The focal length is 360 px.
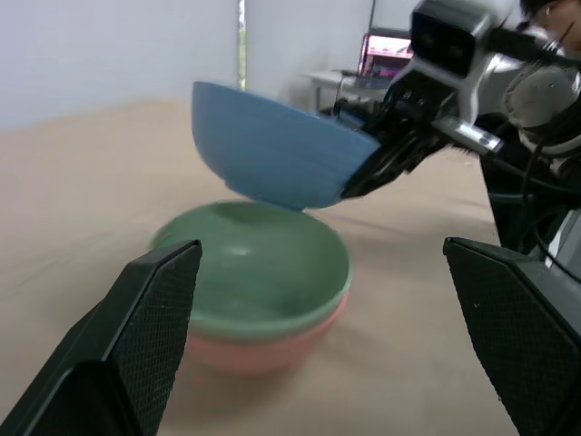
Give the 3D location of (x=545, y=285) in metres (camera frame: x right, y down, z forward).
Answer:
(0.048, 0.013, 0.067)

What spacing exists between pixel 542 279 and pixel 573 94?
1.013ft

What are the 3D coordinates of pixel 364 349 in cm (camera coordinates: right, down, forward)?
(5.2, 9.2, 25.2)

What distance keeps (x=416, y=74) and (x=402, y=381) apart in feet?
0.674

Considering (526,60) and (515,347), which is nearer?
(515,347)

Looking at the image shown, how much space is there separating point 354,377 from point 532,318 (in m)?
0.187

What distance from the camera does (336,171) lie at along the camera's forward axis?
0.768ft

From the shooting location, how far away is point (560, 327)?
0.060 metres

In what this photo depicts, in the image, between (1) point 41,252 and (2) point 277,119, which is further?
(1) point 41,252

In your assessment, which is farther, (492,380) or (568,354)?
(492,380)

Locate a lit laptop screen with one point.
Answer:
[388, 53]

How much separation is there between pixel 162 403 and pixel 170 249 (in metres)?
0.035

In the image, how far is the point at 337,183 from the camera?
24.3 centimetres

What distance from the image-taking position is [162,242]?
25.4cm

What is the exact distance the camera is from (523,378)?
68 millimetres

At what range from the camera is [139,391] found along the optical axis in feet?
0.208

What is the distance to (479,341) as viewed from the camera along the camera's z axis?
0.276ft

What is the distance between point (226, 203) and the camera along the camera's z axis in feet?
0.953
